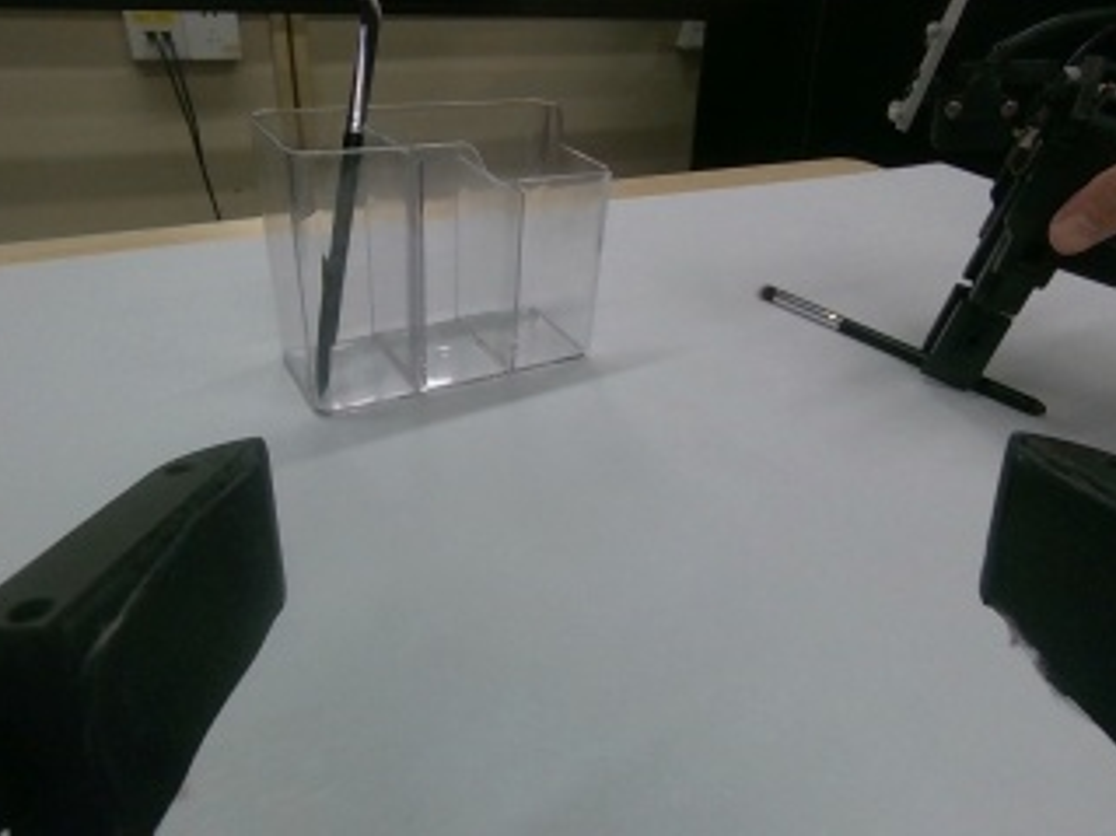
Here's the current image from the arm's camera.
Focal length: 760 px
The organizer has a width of 5.2 inches.
